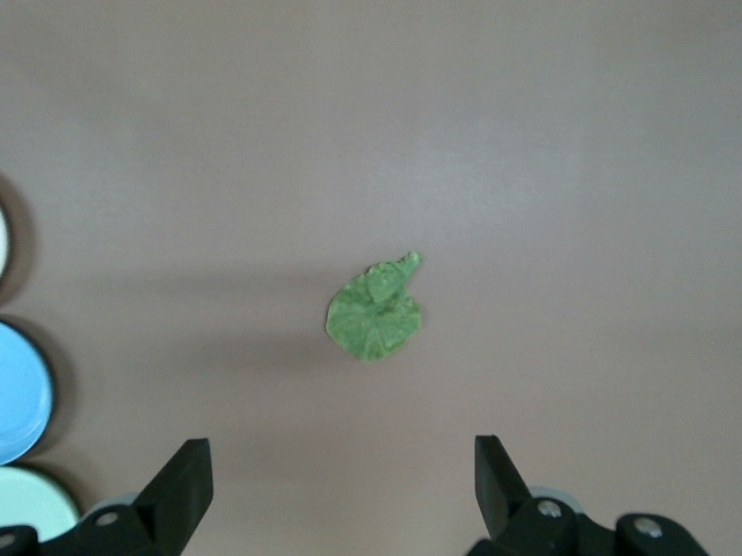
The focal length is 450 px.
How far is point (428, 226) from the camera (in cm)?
55.1
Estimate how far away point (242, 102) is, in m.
0.54
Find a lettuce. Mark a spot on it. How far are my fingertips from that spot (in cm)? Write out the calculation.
Where the fingertips would meet: pixel (344, 443), depth ≈ 16.4 cm
Lettuce: pixel (373, 315), depth ≈ 55.8 cm
Ahead = object depth - fingertip depth = 55.8 - 16.4 = 39.4 cm
Right of the fingertips ≈ 1.1 cm
Down from the fingertips ≈ -1.5 cm
Distance = √(ahead² + right² + down²) = √(39.4² + 1.1² + (-1.5)²) = 39.4 cm
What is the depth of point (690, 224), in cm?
54.3
